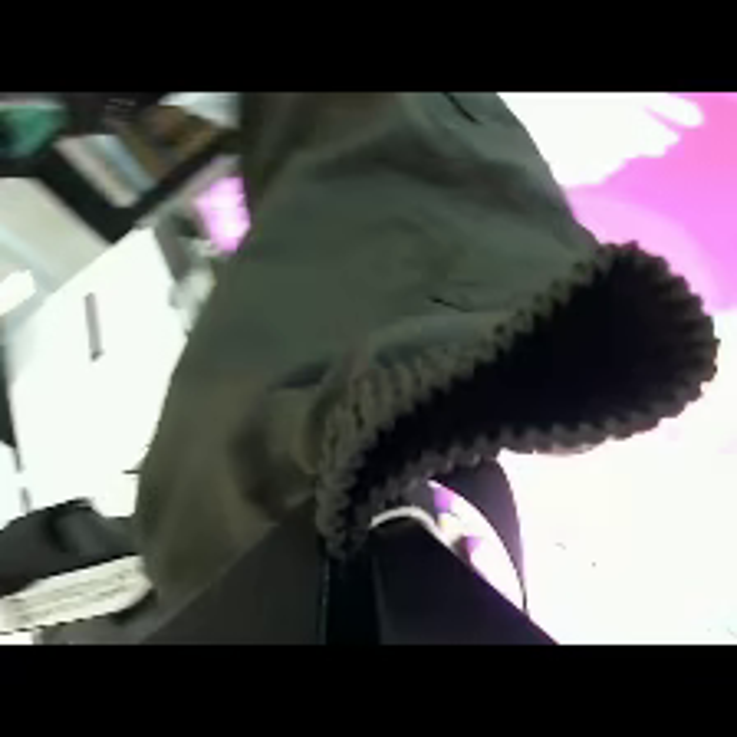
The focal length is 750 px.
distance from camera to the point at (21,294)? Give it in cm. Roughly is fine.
105 cm
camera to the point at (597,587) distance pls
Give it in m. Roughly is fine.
0.56 m
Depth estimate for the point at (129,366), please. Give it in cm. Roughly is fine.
90 cm
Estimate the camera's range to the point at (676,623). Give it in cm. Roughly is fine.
53 cm
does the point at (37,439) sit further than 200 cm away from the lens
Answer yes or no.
no
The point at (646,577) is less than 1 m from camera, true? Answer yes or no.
yes
